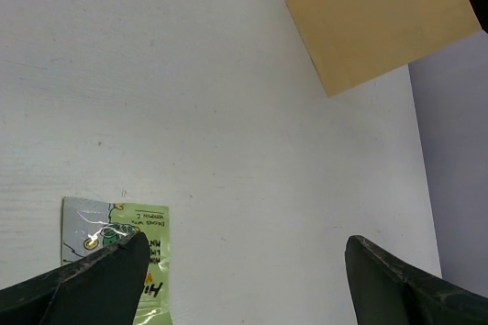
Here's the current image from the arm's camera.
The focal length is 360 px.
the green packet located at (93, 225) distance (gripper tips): 17.9 cm
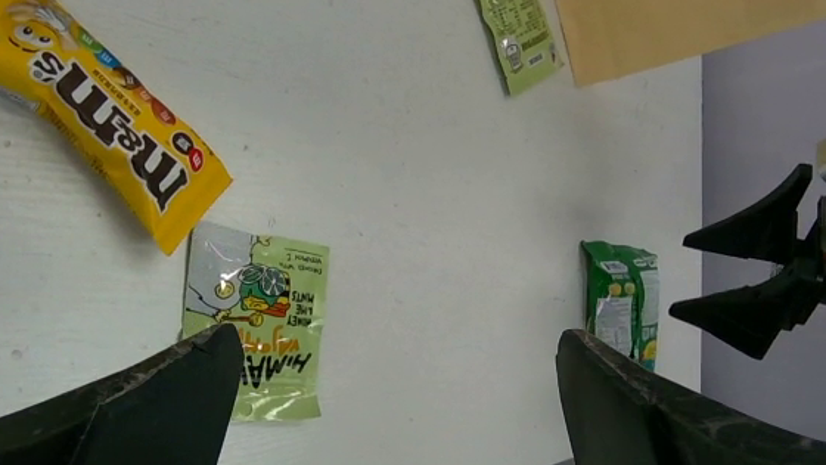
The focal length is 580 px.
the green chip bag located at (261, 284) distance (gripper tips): 20.3 cm
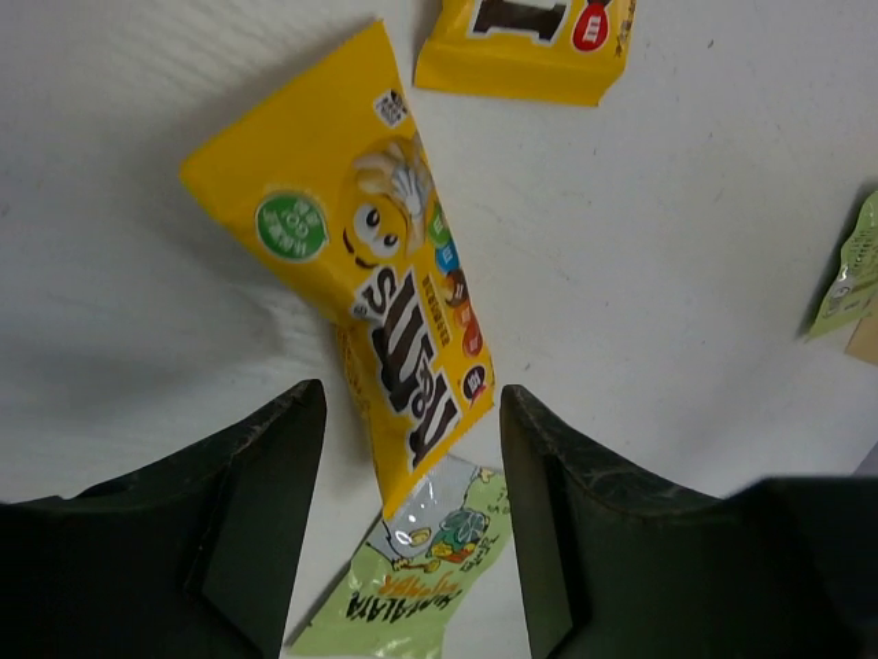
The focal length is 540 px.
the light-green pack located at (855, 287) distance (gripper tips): 36.3 cm
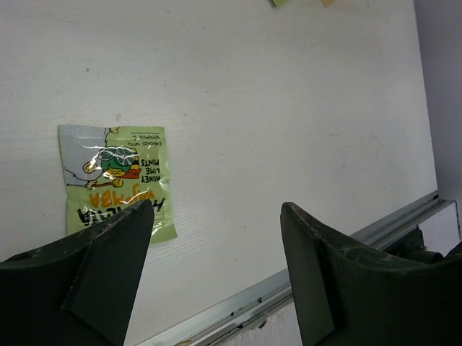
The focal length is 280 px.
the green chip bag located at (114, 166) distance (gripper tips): 13.0 cm
